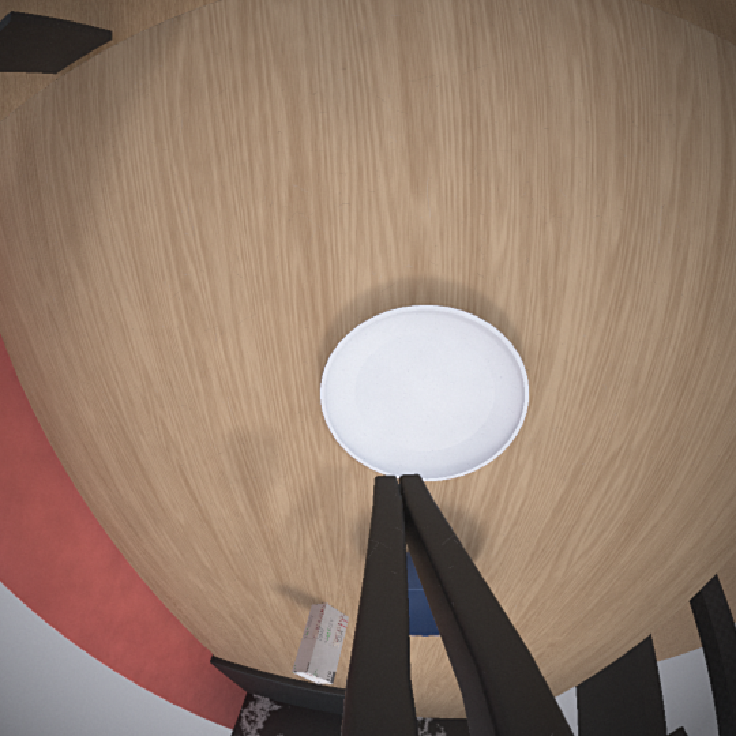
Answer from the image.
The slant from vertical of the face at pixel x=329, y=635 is 0 degrees.
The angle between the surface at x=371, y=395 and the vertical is 90 degrees.
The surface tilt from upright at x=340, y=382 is 67 degrees.
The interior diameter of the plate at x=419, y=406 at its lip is 0.139 metres.
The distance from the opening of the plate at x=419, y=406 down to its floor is 0.011 metres.
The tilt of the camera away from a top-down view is 30 degrees.
